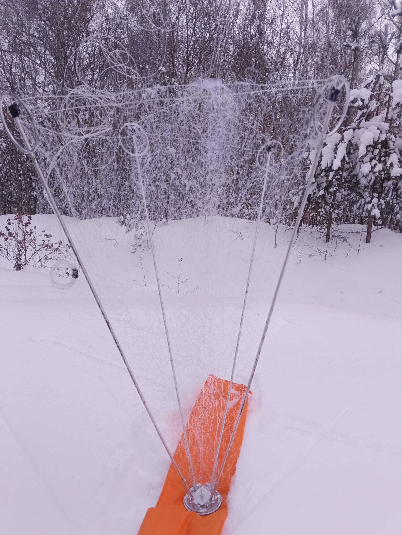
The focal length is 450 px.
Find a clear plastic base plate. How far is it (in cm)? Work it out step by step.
Pixel: (202, 499)
Opposite edges: (183, 499), (221, 500)
Apparent span = √((221 − 183)² + (500 − 499)²) = 38 px
Actual span ≈ 9.3 cm
Distance = focal length × actual span / apparent span = 450 × 9.3 / 38 = 110.1 cm
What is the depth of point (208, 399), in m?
1.417
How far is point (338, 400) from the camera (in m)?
1.420
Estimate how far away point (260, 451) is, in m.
1.230
